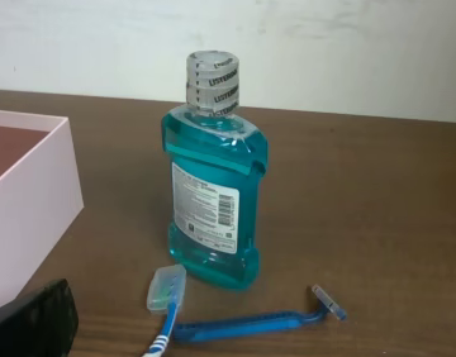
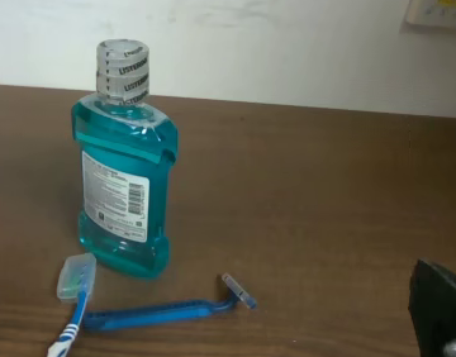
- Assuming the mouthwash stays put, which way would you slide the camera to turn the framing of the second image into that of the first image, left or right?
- left
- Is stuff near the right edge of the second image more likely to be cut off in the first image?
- yes
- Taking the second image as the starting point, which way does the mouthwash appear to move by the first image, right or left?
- right
